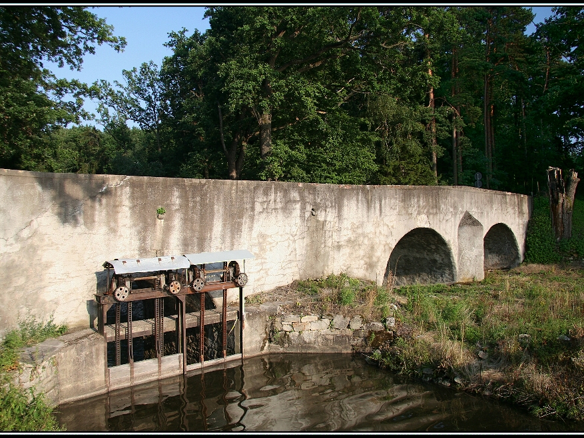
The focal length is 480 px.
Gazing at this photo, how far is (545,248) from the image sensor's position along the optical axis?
765 inches

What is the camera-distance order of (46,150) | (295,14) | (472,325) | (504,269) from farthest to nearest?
1. (504,269)
2. (295,14)
3. (46,150)
4. (472,325)

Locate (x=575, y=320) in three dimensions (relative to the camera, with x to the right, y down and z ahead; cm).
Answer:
(572, 205, 952)

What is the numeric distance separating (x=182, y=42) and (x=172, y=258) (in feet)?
57.8

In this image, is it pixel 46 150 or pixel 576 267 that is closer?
pixel 46 150

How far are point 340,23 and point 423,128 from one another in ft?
31.6

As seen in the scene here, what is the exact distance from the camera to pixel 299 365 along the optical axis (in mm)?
9491

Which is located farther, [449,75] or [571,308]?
[449,75]

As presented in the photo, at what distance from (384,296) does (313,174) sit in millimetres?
7385

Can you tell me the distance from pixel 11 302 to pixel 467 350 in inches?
314

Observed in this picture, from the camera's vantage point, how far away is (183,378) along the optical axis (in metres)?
8.56

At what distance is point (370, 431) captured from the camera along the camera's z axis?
23.0 feet

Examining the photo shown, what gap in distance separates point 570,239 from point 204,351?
55.7 feet

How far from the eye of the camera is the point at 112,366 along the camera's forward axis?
26.9 feet

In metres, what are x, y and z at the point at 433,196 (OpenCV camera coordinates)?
(4.20, -0.66, 14.10)

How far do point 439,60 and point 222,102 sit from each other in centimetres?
1335

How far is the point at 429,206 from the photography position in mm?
13976

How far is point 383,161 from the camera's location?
76.3 feet

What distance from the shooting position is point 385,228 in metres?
13.0

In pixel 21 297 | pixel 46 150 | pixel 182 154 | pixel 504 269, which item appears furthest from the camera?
pixel 182 154

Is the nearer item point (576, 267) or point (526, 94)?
point (576, 267)

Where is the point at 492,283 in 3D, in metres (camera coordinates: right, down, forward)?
(6.25, 2.02, 14.74)

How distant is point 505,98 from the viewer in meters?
26.3
